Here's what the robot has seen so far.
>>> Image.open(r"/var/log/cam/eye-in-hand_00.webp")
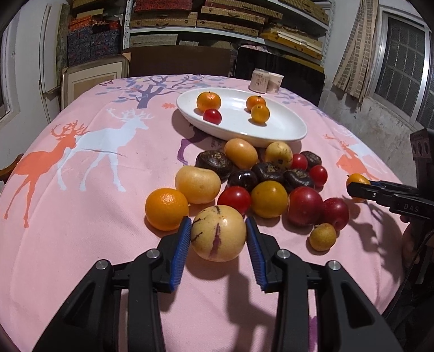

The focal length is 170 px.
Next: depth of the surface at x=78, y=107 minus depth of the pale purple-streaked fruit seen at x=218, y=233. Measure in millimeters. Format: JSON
{"estimate_mm": 206}
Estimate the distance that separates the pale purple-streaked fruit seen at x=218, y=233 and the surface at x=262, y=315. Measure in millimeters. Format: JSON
{"estimate_mm": 75}
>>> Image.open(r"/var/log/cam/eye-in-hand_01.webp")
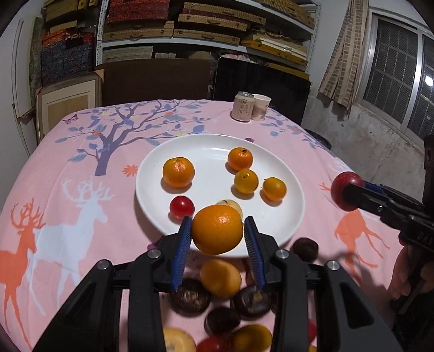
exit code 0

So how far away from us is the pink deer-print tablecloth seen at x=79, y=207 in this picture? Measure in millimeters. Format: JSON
{"estimate_mm": 196}
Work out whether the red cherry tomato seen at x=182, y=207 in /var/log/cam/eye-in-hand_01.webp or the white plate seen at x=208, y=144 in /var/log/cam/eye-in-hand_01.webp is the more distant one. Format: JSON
{"estimate": "white plate"}
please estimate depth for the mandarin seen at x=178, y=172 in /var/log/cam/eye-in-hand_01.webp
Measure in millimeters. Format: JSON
{"estimate_mm": 237}
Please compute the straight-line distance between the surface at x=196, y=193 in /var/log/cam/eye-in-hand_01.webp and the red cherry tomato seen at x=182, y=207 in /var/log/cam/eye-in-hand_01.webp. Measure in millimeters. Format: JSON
{"estimate_mm": 58}
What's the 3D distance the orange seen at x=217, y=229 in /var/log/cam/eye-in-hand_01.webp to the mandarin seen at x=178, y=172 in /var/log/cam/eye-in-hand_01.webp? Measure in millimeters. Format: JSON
{"estimate_mm": 150}
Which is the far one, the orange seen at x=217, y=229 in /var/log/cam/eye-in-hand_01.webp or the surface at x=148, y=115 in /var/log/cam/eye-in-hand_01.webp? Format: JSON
{"estimate": "surface at x=148, y=115 in /var/log/cam/eye-in-hand_01.webp"}
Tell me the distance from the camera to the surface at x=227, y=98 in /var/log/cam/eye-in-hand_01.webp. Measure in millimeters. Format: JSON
{"estimate_mm": 1298}
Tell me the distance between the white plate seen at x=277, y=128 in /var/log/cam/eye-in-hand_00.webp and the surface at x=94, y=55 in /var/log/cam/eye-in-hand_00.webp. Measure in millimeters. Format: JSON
{"estimate_mm": 1632}
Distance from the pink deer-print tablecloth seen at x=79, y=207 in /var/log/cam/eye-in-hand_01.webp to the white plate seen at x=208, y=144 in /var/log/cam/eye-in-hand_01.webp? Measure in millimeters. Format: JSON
{"estimate_mm": 264}
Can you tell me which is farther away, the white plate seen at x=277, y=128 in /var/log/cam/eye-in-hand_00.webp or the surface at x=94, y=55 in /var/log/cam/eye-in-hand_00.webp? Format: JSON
{"estimate": "surface at x=94, y=55 in /var/log/cam/eye-in-hand_00.webp"}
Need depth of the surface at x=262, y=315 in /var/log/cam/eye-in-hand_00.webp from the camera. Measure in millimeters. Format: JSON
{"estimate_mm": 94}
